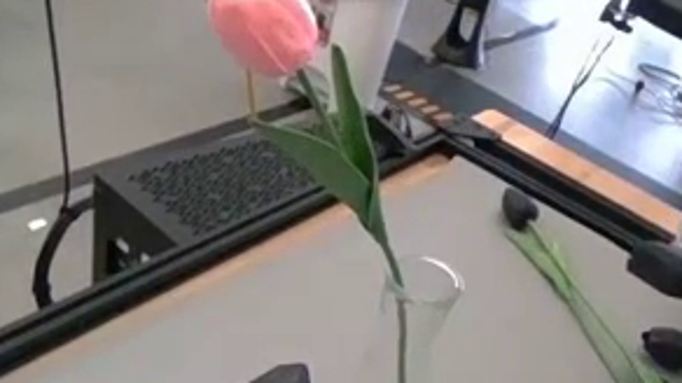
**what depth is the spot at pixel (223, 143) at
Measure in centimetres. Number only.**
133.0

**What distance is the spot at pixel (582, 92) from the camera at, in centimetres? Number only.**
353.1

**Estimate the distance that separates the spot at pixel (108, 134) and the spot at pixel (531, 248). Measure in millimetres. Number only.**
1820

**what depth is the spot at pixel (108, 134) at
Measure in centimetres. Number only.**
233.2

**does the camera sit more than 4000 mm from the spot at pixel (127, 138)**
Nope.

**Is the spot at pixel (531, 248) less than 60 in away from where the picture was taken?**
Yep.

